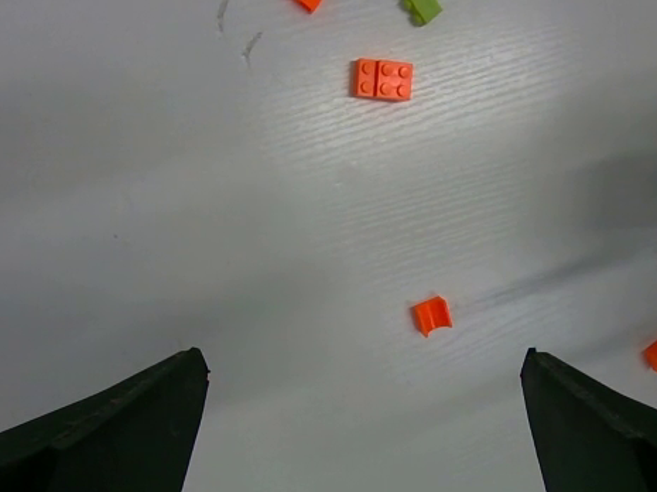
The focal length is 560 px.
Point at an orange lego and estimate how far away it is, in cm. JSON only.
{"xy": [431, 315], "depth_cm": 29.1}
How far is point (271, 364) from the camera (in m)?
0.277
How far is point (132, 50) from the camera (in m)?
0.224
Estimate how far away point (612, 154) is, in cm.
30.1
